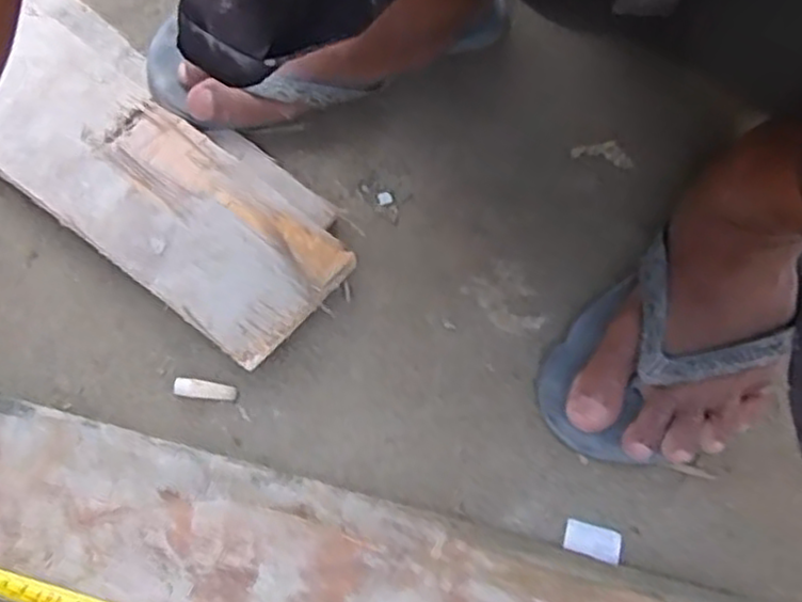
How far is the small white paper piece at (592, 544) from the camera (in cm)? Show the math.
Edges: (563, 532), (622, 550)
Physical span ≈ 3.5 cm
Apparent span = √((622 − 563)² + (550 − 532)²) = 62 px
Focal length ≈ 760 px
Depth = focal length × physical span ÷ apparent span = 760 × 3.5 ÷ 62 = 42.9 cm
